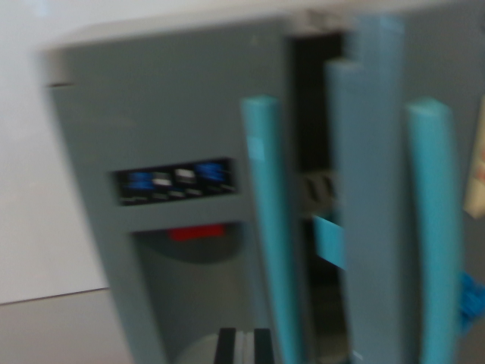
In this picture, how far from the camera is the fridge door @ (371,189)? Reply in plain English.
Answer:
10.6 inches or so.
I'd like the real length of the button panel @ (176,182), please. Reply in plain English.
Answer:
My estimate is 3.4 inches.
